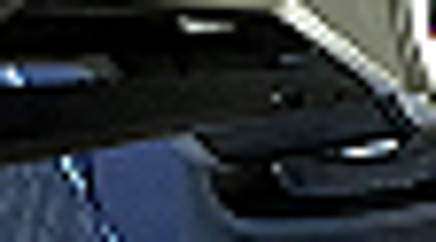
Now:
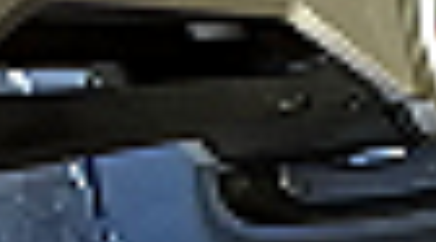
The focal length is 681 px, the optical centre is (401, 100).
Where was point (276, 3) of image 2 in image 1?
out of view
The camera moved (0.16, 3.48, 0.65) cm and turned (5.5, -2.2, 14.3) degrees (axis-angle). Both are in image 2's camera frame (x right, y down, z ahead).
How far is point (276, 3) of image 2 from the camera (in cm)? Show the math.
Same point in image 1: out of view, so can't triangulate
Depth ~ 27.9 cm
